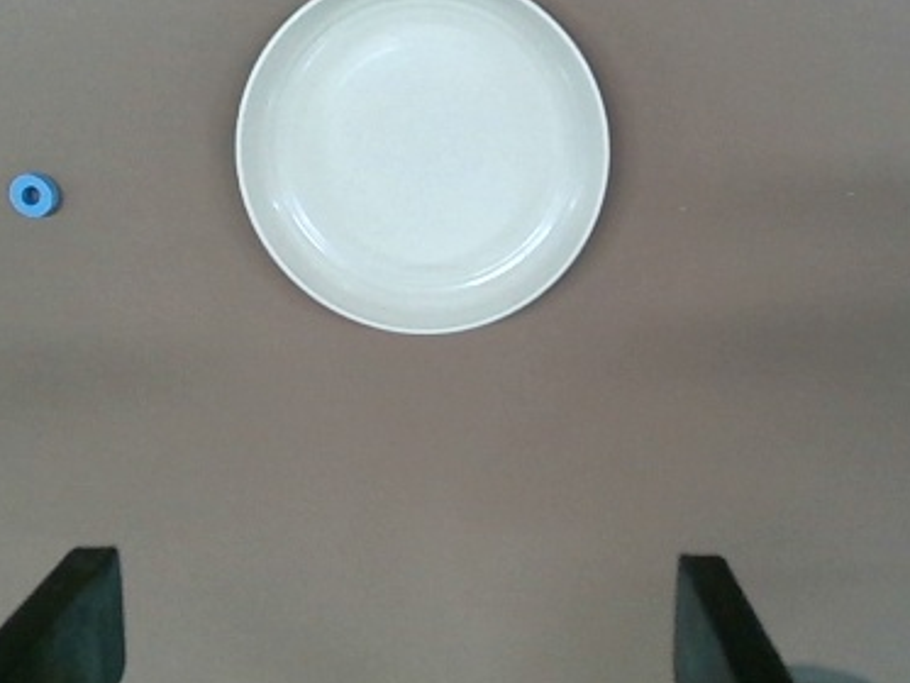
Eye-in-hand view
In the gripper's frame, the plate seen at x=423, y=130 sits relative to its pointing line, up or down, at 2.9 in up.
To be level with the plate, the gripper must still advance 14.3 in.
